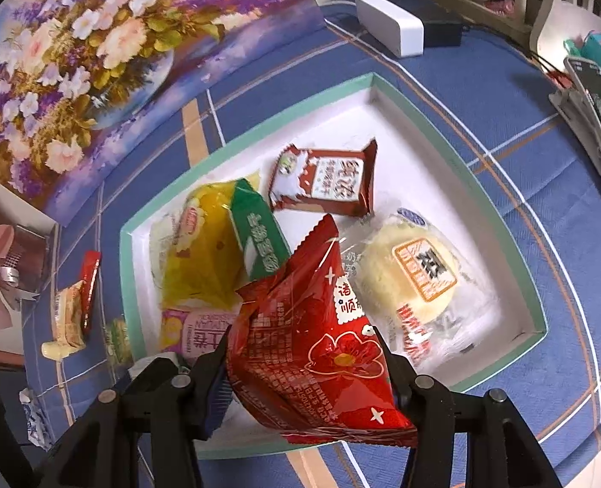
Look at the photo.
Question: the surface at (144, 224) further from lens than the surface at (489, 251)
Answer: Yes.

Question: what is distance of the glossy red foil packet at (316, 345) to the camera
Reply in plain English.
Answer: Looking through the camera, the glossy red foil packet at (316, 345) is about 7.9 centimeters away.

Question: What distance is the surface at (364, 201) from the camera at? Reply in plain English.
Answer: From where the picture was taken, the surface at (364, 201) is about 15.8 centimeters away.

Question: Which is the more distant of the surface at (358, 280) and the surface at (195, 56)? Reply in plain English.
Answer: Between the surface at (358, 280) and the surface at (195, 56), the object deeper in the scene is the surface at (195, 56).

Question: Tell me how far into the scene the surface at (254, 212) sits, measured from the camera. Reply in plain English.
Answer: The surface at (254, 212) has a depth from the camera of 15.9 centimeters.

Question: depth from camera for the surface at (351, 196)
Reply in plain English.
Answer: In this image, the depth of the surface at (351, 196) is roughly 16.1 centimeters.

